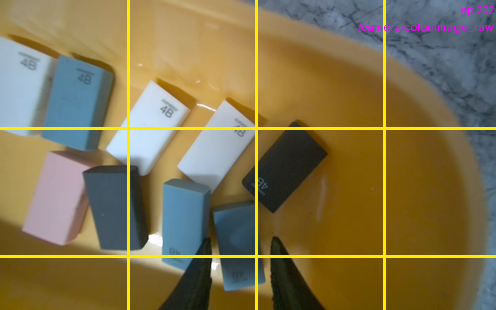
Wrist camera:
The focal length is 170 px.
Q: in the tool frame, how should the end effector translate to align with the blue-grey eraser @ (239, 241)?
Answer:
0.1 in left, 0.1 in up
